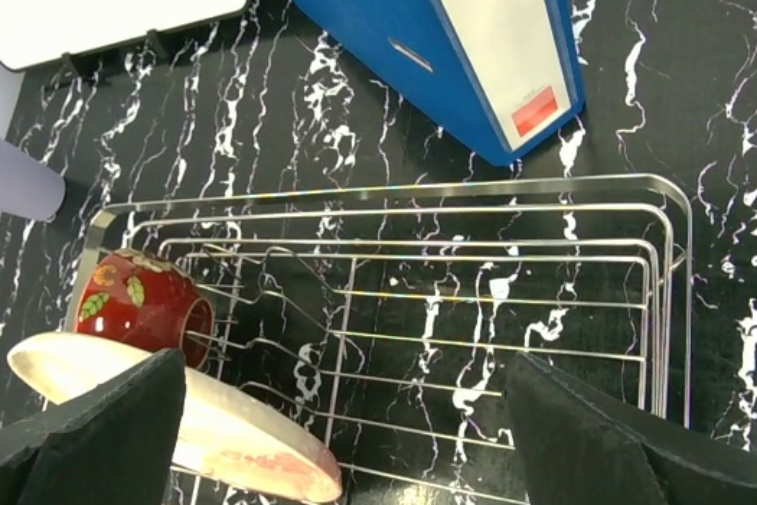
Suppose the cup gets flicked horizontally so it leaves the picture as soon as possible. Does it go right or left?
left
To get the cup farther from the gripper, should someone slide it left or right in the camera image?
left
